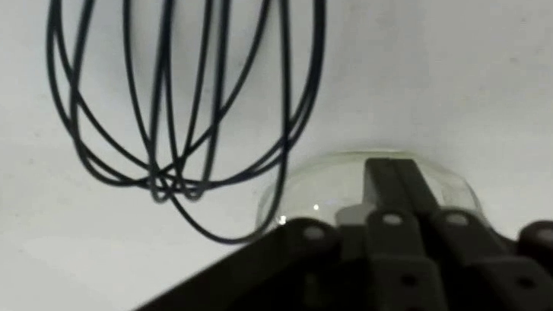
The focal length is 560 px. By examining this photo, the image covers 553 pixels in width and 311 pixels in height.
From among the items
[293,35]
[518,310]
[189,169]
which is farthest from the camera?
[189,169]

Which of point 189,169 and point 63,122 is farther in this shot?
point 189,169

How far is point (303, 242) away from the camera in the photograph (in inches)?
4.58

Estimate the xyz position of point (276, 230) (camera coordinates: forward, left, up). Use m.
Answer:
(0.123, 0.000, -0.016)

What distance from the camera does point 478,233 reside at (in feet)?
0.400

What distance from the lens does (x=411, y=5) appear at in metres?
0.146

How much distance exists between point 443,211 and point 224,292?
5.9 centimetres

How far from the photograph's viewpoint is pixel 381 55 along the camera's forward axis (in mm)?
159

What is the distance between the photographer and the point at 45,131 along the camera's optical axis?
0.190 metres

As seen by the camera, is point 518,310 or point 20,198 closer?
point 518,310

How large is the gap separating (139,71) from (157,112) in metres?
0.013

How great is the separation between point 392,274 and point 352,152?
0.317 feet

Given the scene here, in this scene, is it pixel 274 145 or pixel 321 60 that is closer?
pixel 321 60

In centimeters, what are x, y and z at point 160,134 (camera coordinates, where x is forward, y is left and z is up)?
(18.7, 3.8, 0.7)

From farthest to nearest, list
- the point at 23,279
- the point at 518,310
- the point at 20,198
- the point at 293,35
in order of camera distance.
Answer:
the point at 23,279
the point at 20,198
the point at 293,35
the point at 518,310

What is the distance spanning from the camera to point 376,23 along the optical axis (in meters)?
0.150

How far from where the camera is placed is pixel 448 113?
0.177 metres

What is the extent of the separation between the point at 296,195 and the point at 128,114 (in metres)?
0.066

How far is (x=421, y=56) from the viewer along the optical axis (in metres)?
0.159

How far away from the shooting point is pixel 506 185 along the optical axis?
0.205 metres

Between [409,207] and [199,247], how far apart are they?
13.3 centimetres

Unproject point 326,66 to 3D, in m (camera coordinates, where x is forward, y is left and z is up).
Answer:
(0.163, -0.015, 0.026)

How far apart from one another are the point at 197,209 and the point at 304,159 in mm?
54
